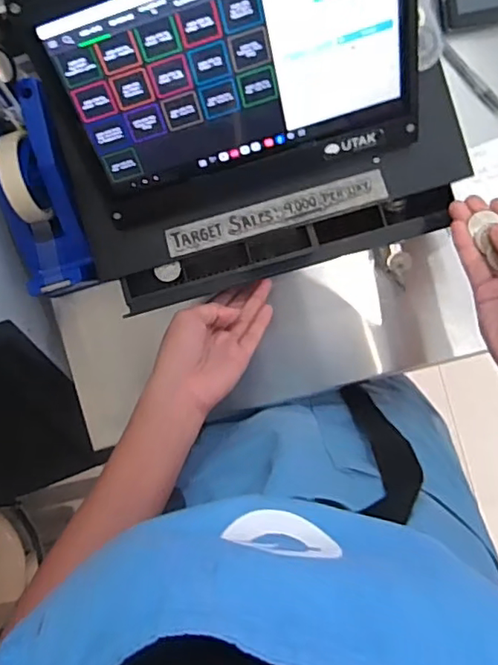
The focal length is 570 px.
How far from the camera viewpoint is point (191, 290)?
20.42 inches

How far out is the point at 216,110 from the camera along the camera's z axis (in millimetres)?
414

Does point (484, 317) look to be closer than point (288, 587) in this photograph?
No

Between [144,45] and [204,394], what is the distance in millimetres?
260

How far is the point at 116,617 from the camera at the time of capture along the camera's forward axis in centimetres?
22.2

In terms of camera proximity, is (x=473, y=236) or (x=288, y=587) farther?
(x=473, y=236)

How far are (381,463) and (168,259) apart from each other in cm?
24.8

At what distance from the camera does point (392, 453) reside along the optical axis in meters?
0.516

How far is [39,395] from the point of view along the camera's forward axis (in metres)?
0.673

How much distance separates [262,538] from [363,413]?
0.348 metres

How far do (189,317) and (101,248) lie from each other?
0.362 ft

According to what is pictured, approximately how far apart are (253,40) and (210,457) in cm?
34.4

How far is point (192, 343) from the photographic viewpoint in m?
0.458

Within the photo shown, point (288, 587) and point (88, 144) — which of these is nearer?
point (288, 587)

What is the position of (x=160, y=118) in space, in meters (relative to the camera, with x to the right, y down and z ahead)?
(-0.069, -0.164, 0.408)

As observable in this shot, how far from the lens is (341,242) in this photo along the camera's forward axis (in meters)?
0.537

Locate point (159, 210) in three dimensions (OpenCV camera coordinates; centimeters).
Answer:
(-8.0, -10.8, 47.7)

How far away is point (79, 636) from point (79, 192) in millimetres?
357

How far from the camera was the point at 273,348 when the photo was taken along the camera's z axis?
1.164 metres

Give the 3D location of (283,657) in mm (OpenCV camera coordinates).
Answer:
(9, 106, 210)

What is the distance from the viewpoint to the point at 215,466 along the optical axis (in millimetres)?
499
